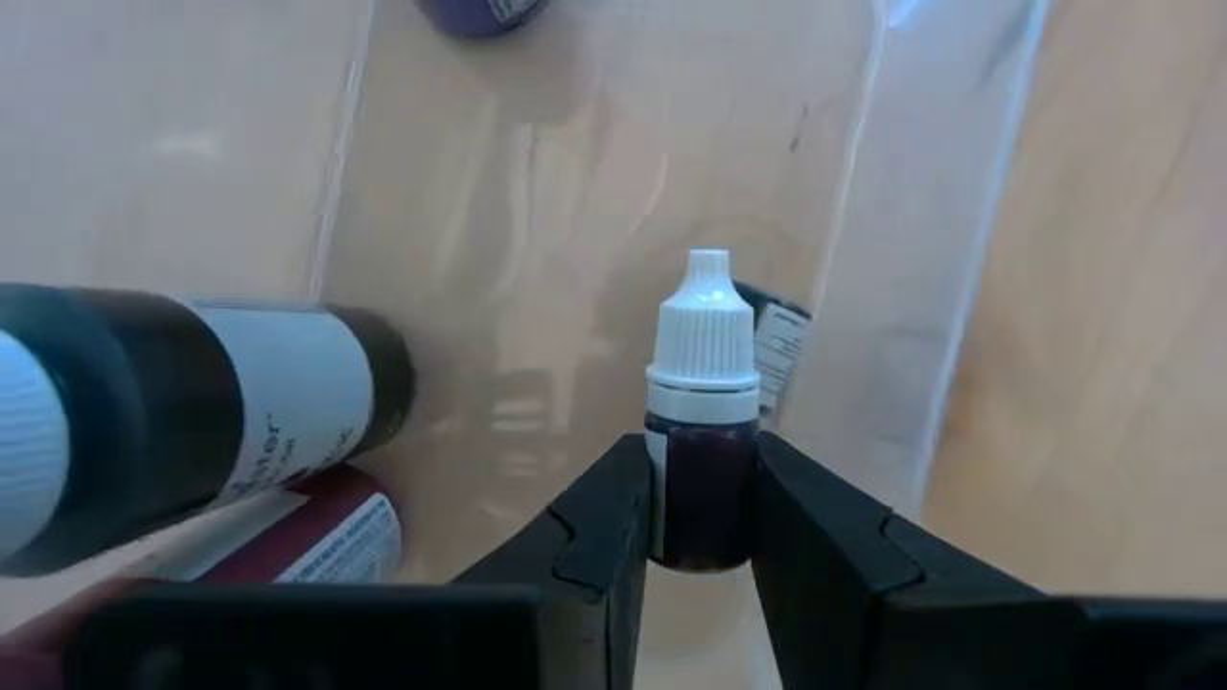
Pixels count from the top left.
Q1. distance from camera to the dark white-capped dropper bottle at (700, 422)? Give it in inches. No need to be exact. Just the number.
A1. 4

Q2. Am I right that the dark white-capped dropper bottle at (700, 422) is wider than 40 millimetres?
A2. no

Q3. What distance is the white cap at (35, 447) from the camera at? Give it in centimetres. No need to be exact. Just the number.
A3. 6

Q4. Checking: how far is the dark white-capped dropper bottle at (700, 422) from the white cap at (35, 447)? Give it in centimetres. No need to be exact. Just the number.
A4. 8

